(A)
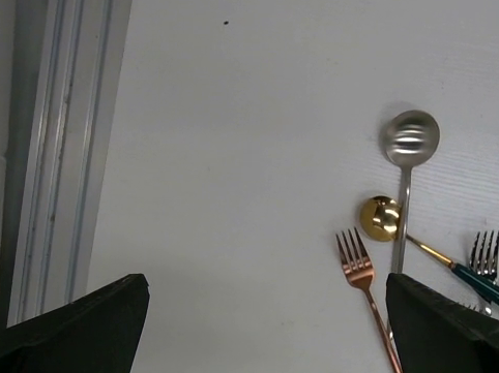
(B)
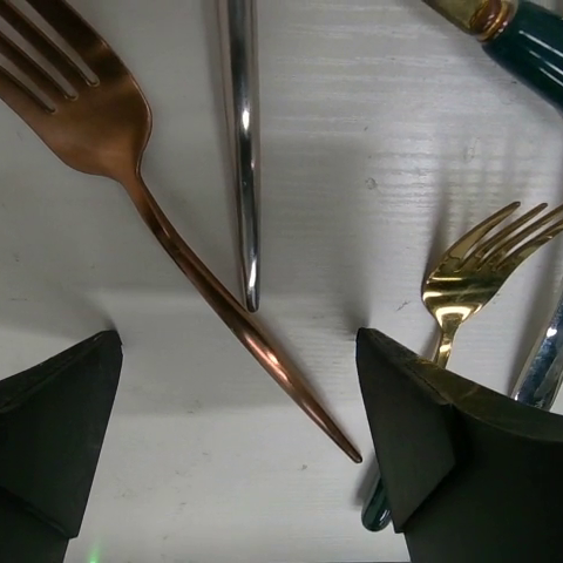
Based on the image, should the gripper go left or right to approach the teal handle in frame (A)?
right
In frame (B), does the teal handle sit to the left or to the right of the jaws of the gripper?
right
